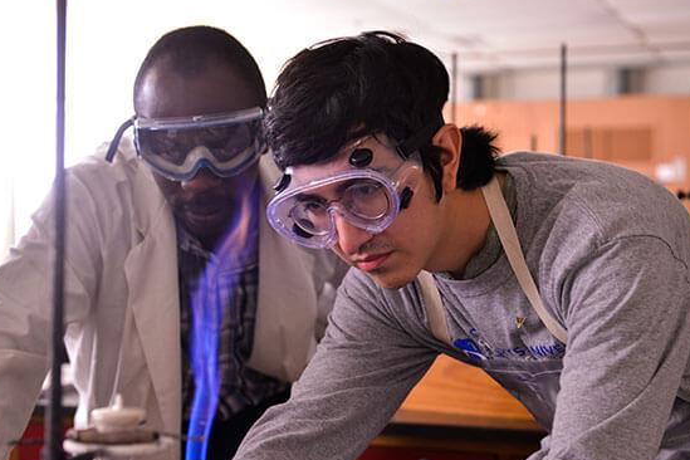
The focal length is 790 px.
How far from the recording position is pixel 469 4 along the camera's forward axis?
6.74 metres

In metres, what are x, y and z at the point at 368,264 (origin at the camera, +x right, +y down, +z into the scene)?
(0.04, 0.05, 1.16)

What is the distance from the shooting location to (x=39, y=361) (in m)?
1.46

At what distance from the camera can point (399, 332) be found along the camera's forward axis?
4.65ft

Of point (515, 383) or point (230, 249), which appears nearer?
point (515, 383)

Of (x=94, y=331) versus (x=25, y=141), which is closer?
(x=94, y=331)

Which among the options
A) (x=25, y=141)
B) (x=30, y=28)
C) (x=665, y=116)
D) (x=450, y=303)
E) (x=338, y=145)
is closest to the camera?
(x=338, y=145)

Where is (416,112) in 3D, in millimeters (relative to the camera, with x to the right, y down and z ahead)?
(104, -170, 1143)

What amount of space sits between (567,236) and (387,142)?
0.91 ft

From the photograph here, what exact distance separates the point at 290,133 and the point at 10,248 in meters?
0.73

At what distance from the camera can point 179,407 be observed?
1.62 meters

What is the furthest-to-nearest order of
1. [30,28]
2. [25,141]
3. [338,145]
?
[30,28]
[25,141]
[338,145]

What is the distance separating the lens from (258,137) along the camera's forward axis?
156cm

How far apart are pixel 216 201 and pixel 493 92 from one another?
9.66 m

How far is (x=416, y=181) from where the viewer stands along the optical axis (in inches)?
44.5

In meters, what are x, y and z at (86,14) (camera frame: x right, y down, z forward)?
(-2.09, -1.74, 6.37)

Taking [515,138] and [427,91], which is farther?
[515,138]

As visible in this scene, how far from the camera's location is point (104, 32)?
695 cm

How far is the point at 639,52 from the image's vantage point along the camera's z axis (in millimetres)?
9109

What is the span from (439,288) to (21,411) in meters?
0.79

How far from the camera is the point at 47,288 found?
149 cm

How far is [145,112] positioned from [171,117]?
0.22 ft

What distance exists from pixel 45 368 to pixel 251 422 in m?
0.47
